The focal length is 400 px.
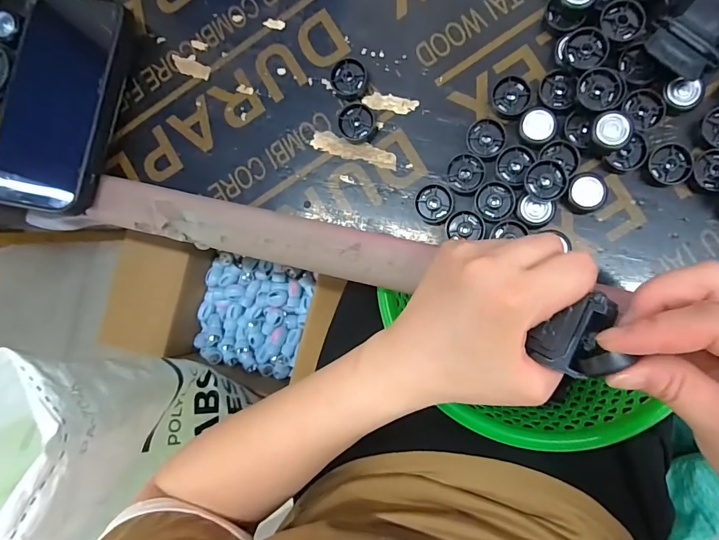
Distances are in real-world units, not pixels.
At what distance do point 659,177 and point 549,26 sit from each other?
0.379ft

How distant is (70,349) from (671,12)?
1.435 meters

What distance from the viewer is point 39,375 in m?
0.464

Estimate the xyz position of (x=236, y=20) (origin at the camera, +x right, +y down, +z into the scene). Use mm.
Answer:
(-83, -173, 292)

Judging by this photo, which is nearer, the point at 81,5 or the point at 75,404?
the point at 81,5

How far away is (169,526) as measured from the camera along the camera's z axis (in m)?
0.259

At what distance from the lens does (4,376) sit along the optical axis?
1.642 feet

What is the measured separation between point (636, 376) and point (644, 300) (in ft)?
0.108

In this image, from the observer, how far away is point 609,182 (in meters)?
0.233

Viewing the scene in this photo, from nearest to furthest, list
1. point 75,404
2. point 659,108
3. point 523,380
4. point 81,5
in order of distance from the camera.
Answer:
point 523,380 < point 659,108 < point 81,5 < point 75,404

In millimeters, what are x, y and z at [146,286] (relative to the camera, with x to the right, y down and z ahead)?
(-439, 35, 906)

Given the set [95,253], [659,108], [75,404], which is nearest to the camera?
[659,108]

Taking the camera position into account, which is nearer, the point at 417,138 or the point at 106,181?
the point at 417,138

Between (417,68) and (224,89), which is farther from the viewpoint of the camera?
(224,89)

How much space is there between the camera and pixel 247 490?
0.277 metres

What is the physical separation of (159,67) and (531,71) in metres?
0.256

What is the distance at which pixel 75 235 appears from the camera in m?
0.956

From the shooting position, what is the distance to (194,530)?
0.261m

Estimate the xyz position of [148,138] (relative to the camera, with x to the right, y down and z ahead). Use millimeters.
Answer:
(-147, -93, 305)

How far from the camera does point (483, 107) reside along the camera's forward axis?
0.252 meters

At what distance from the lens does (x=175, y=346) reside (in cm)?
93.9

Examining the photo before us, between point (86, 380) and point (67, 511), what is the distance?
0.133m

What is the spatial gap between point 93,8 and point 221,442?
341 mm
